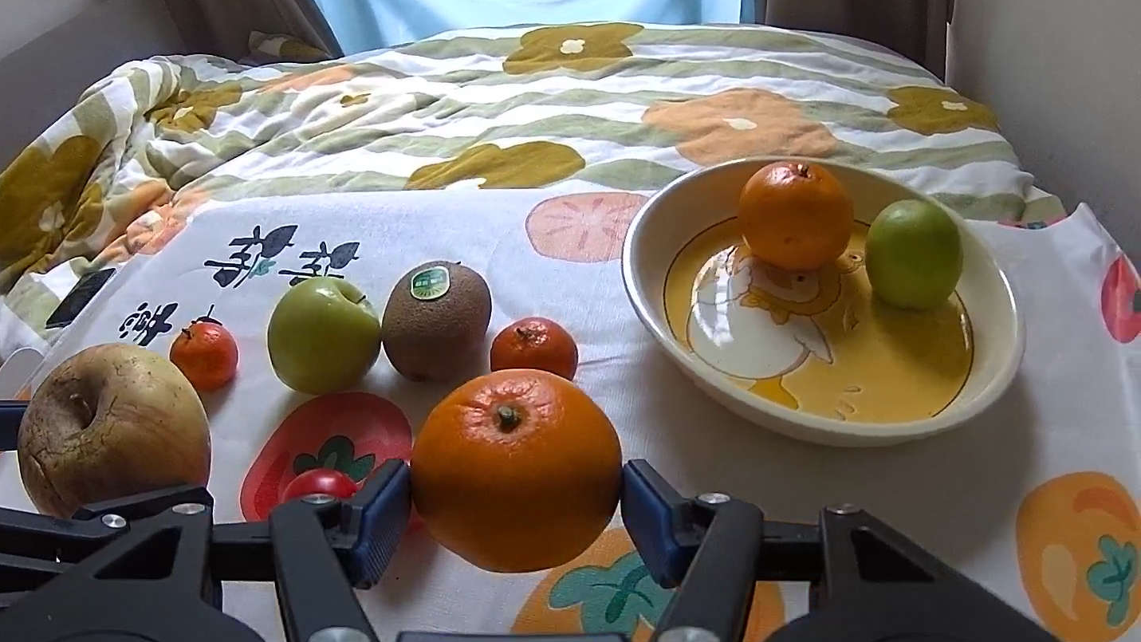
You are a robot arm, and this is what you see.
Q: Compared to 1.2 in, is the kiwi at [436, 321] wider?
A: Yes
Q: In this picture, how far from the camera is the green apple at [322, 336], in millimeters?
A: 253 mm
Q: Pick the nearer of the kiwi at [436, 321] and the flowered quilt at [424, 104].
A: The kiwi
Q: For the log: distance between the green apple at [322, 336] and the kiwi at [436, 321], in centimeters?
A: 5 cm
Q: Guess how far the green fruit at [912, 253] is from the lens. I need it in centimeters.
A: 23 cm
